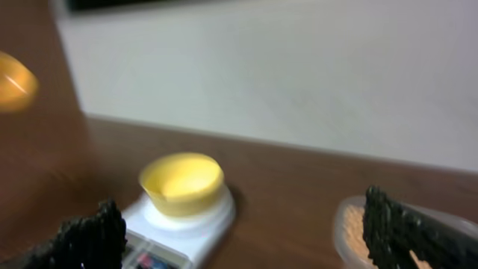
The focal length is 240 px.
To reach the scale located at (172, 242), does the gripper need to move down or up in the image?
Down.
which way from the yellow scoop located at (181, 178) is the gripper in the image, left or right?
Right.
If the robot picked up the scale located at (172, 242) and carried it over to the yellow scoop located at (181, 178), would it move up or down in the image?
Up.
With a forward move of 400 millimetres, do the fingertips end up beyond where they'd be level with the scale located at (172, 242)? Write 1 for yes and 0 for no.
1
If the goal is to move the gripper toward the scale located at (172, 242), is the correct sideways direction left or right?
Left.
